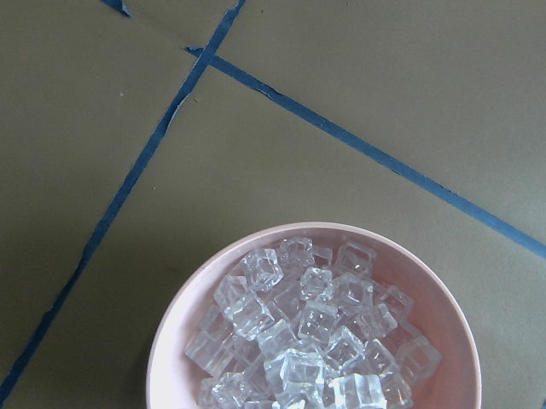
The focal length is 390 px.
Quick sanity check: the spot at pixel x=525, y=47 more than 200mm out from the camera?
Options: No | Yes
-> Yes
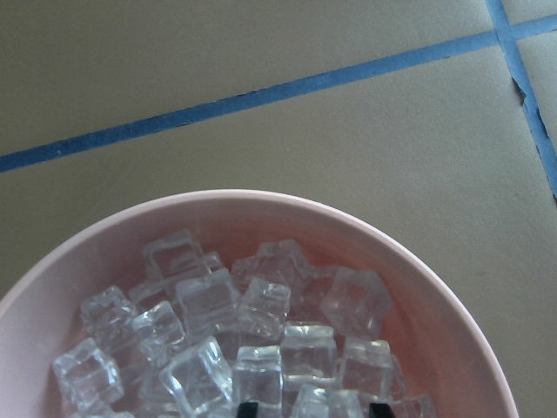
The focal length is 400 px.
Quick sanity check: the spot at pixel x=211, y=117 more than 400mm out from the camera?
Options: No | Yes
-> No
